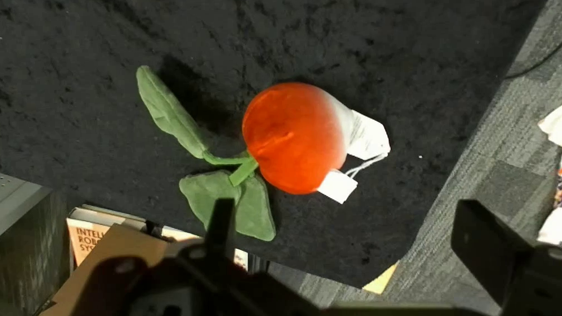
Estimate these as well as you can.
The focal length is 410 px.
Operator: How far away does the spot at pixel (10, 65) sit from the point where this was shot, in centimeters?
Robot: 36.4cm
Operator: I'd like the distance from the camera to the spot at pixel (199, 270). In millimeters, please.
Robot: 107mm
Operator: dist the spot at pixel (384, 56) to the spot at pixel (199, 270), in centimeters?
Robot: 23.8cm
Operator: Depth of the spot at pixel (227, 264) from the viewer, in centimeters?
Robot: 11.0cm
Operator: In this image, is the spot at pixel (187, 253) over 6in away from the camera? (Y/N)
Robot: N
